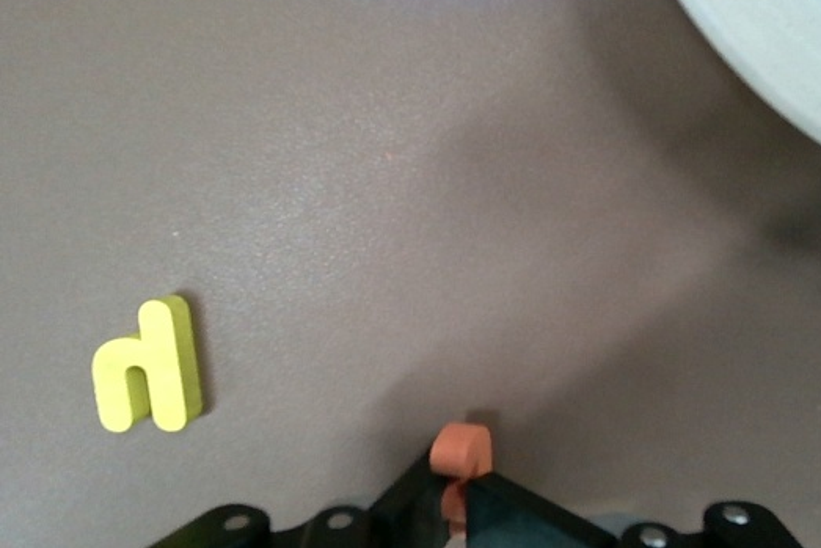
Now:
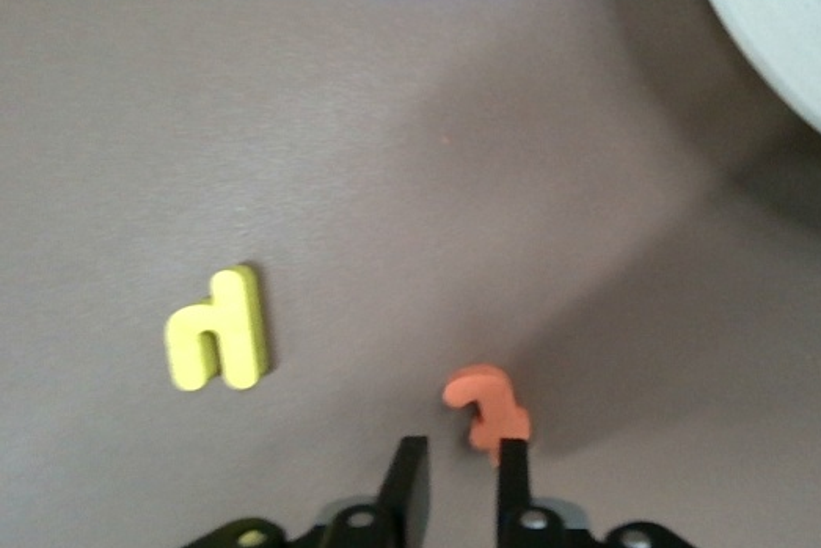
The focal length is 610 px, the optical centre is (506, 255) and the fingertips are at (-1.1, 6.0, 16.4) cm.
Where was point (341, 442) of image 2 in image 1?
[285, 492]
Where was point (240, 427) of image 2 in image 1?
[173, 474]
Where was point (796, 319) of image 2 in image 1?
[806, 366]
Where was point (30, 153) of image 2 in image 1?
out of view
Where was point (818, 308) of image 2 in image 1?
out of view
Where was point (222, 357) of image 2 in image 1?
[149, 396]
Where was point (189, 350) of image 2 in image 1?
[115, 388]
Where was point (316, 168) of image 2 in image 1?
[263, 192]
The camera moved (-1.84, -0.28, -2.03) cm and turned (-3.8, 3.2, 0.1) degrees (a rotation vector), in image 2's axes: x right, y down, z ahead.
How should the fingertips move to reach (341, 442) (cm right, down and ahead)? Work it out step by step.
In image 1: (285, 492)
Lens distortion: small
Corrected for the turn = (285, 492) rotated by (3.8, -3.2, -0.1) degrees = (252, 452)
Parallax in x = 252 - 341 = -89 px
Pixels from centre = 252 - 506 = -254 px
Depth = (focal length * move right - pixels from centre * move ahead) / parallax = (610 * (-1.84) - (-254) * (-2.03)) / (-89) = (-1122.4 - 515.62) / (-89) = -1638.02 / (-89) = 18.4 cm
Right of the camera = (x - centre x) * depth / focal length = (341 - 506) * 18.4 / 610 = -5.0 cm
Down from the camera = (y - centre y) * depth / focal length = (442 - 255) * 18.4 / 610 = 5.6 cm
From the fingertips = (right, down, depth) - fingertips = (-5.0, 5.6, 18.4) - (-1.1, 6.0, 16.4) = (-3.9, -0.4, 2.0) cm
Would the fingertips close on that exact spot? no
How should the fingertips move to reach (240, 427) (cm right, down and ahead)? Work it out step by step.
In image 1: (173, 474)
Lens distortion: small
Corrected for the turn = (173, 474) rotated by (3.8, -3.2, -0.1) degrees = (136, 436)
Parallax in x = 136 - 240 = -104 px
Pixels from centre = 136 - 506 = -370 px
Depth = (focal length * move right - pixels from centre * move ahead) / parallax = (610 * (-1.84) - (-370) * (-2.03)) / (-104) = (-1122.4 - 751.1) / (-104) = -1873.5 / (-104) = 18.0 cm
Right of the camera = (x - centre x) * depth / focal length = (240 - 506) * 18.0 / 610 = -7.8 cm
Down from the camera = (y - centre y) * depth / focal length = (427 - 255) * 18.0 / 610 = 5.1 cm
From the fingertips = (right, down, depth) - fingertips = (-7.8, 5.1, 18.0) - (-1.1, 6.0, 16.4) = (-6.7, -0.9, 1.6) cm
Would the fingertips close on that exact spot? no
